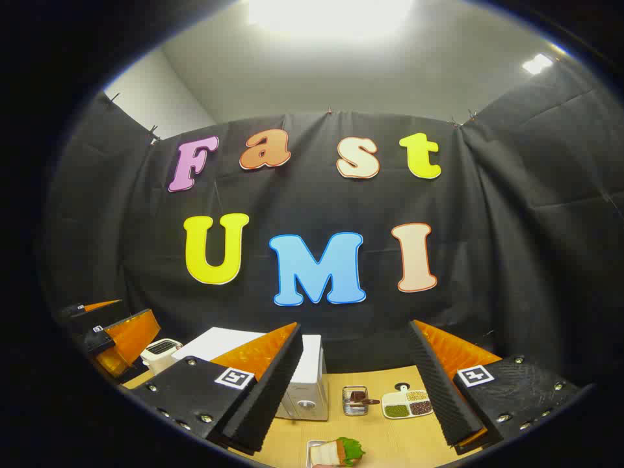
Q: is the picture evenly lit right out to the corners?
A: no, the middle is bright but the corners fade to black around the round fisheye view.
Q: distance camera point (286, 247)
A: Approximately 78.4 centimetres
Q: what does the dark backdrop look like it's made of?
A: it looks like black fabric, since it hangs with creases and folds.
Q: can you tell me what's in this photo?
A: it's a fisheye view from a gripper with black and orange fingers, looking over a light tabletop with a white box and some small items, with colorful letters spelling "fast umi" on a black backdrop.
